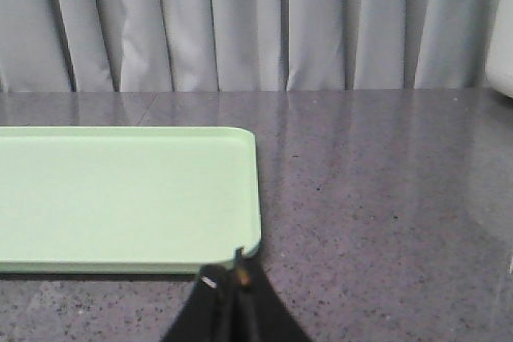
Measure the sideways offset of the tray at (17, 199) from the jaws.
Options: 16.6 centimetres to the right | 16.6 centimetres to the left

16.6 centimetres to the left

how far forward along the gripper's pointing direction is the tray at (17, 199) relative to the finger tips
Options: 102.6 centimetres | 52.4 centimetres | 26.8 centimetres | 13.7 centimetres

26.8 centimetres

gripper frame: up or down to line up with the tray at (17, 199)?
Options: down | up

down

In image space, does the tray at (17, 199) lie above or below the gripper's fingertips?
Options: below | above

above

